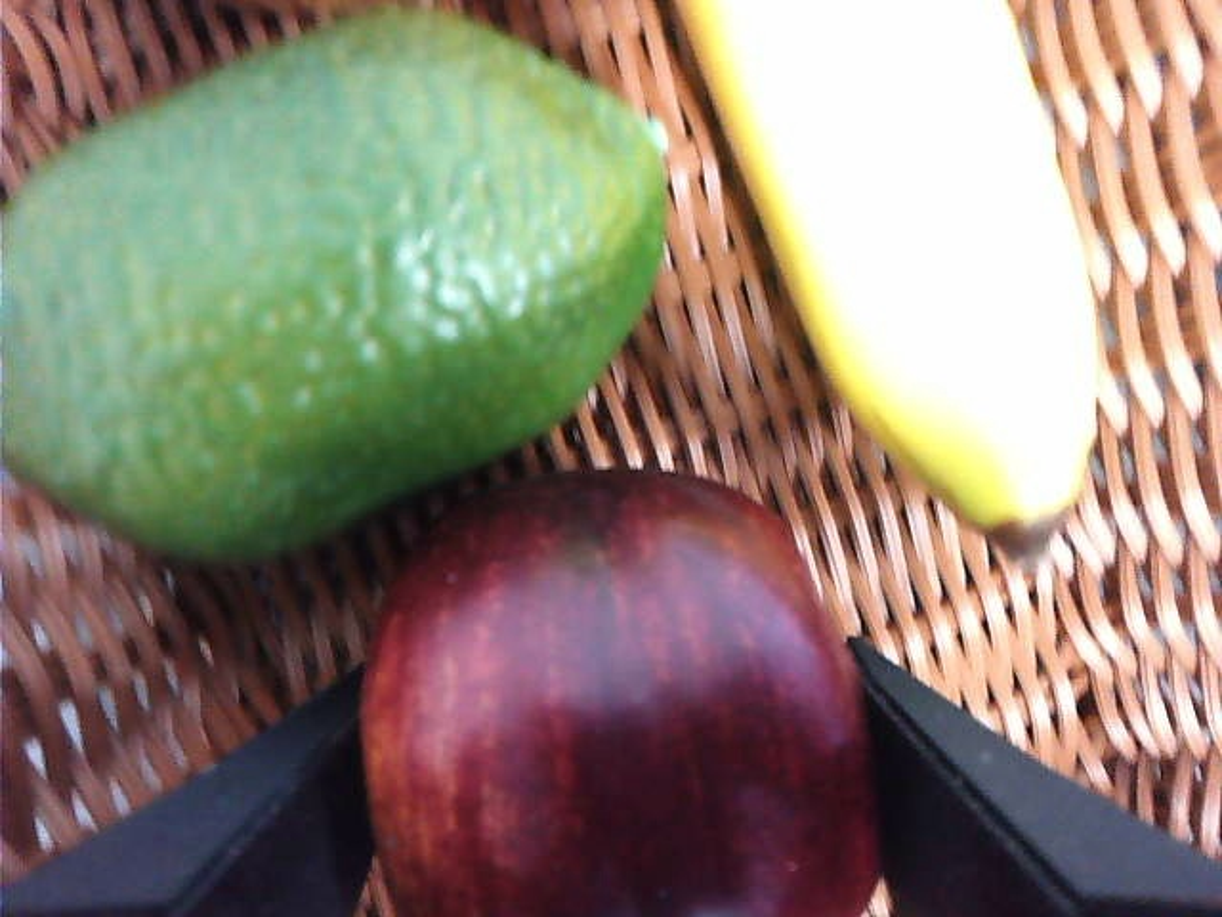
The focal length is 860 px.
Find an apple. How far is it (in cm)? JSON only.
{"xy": [613, 715], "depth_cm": 8.3}
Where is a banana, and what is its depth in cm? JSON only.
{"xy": [884, 123], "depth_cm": 10.6}
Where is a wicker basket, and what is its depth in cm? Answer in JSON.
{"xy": [146, 663], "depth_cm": 13.3}
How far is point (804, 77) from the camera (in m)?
0.11
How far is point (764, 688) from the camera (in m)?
0.09
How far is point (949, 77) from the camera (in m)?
0.10
